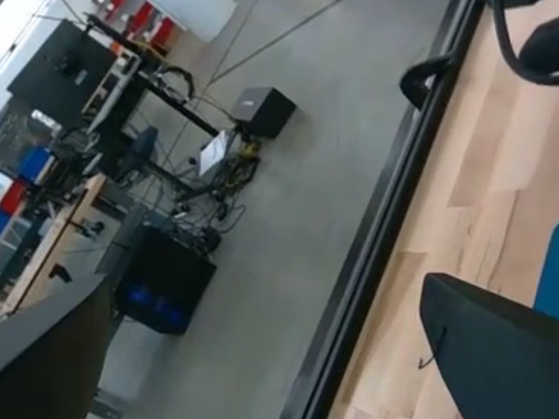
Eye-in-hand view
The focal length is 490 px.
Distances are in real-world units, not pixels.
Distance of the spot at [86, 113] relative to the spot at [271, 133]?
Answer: 1.25 meters
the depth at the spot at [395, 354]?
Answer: 0.49 meters
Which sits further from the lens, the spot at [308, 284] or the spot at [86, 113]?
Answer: the spot at [86, 113]
